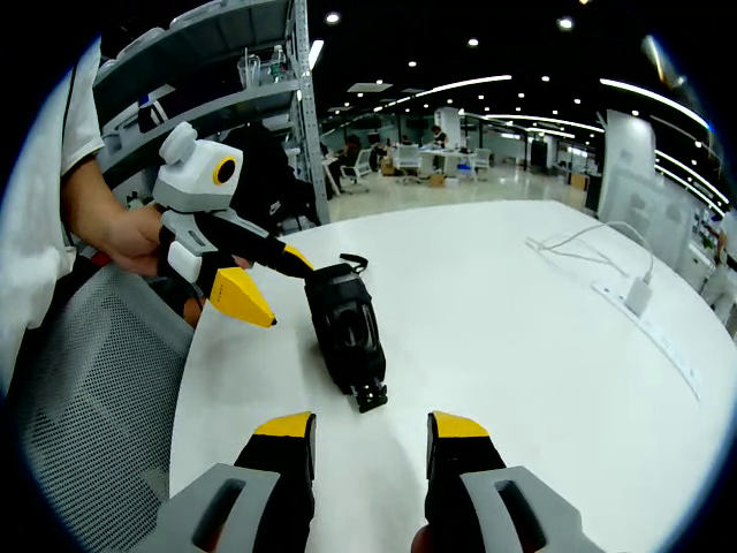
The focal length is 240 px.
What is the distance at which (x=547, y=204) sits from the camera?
0.616m

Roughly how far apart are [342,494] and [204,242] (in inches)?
7.75

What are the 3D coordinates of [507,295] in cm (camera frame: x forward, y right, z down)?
(26.9, 16.7, 0.4)

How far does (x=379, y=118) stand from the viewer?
14.572 ft

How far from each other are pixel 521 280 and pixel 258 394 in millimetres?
342

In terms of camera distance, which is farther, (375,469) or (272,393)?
(272,393)

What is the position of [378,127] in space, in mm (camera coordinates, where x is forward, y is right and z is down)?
(4527, 153, -3661)

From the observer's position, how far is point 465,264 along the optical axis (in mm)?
335

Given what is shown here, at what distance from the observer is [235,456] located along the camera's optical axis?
138 mm

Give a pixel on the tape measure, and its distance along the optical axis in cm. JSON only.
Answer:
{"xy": [344, 322], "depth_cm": 17.4}

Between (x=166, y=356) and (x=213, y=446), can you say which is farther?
(x=166, y=356)

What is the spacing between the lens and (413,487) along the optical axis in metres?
0.121

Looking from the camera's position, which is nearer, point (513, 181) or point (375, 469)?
point (375, 469)

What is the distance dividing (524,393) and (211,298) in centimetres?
25.1

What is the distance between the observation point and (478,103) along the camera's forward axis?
12.543 feet

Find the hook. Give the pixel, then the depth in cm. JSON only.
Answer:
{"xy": [369, 396], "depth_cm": 17.9}

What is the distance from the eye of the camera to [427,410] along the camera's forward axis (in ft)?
0.557

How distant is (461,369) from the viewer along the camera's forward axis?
19.6cm

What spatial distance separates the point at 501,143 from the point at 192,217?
19.913ft
